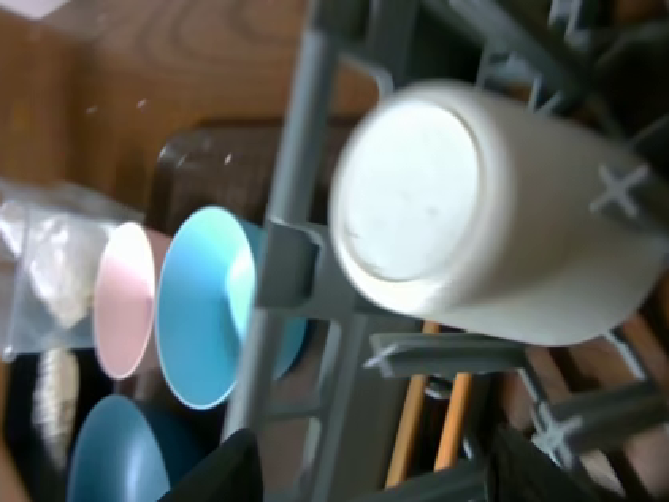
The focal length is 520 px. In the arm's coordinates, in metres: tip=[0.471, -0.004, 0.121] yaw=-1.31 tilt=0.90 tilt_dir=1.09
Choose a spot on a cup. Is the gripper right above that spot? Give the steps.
Cup: at (476, 247)
Going straight down, the gripper lands at: (542, 427)
Gap right in the image ≈ 0.009 m, ignoring height (the point only appears left of the landing spot because of the viewpoint)
Gap up in the image ≈ 0.044 m
Image right, in the arm's axes = (cos(yaw), sin(yaw)) = (cos(-1.31), sin(-1.31)) = (0.258, -0.966)
Image up, in the arm's axes = (-sin(yaw), cos(yaw)) = (0.966, 0.258)
Move = gap right · image right + gap up · image up = 0.009 · (0.258, -0.966) + 0.044 · (0.966, 0.258) = (0.045, 0.003) m
Target = tip + move = (0.471, -0.004) + (0.045, 0.003) = (0.516, -0.001) m
Distance to move = √(0.045² + 0.003²) = 0.045 m
Lined up (within 0.02 m)? 0.045 ≥ 0.02, so no
